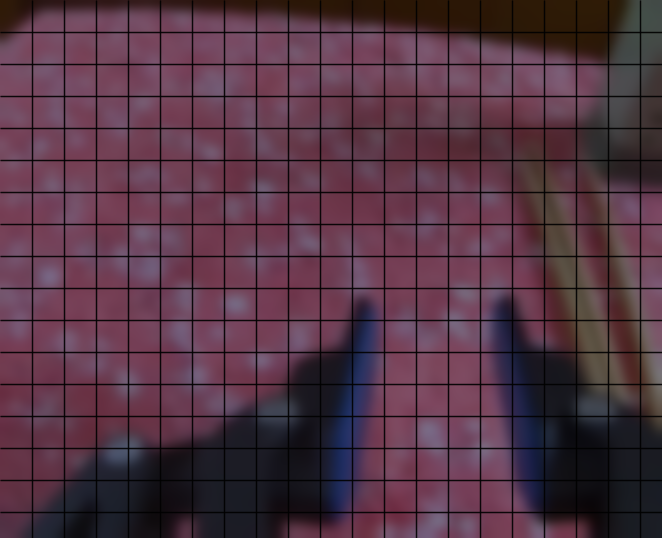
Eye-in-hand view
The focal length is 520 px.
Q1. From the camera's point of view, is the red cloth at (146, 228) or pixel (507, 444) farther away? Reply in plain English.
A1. Probably the red cloth at (146, 228).

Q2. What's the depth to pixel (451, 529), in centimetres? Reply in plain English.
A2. Approximately 15 centimeters.

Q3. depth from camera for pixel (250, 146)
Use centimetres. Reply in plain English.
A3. The depth is 27 centimeters.

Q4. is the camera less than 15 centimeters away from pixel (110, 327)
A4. No

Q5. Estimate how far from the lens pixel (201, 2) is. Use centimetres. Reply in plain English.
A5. Close to 133 centimeters.

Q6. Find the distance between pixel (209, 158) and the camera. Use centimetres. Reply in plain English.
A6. I'd say 26 centimeters.

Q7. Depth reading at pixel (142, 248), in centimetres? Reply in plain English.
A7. Approximately 22 centimeters.

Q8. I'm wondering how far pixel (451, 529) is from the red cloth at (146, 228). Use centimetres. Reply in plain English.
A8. approx 18 centimeters

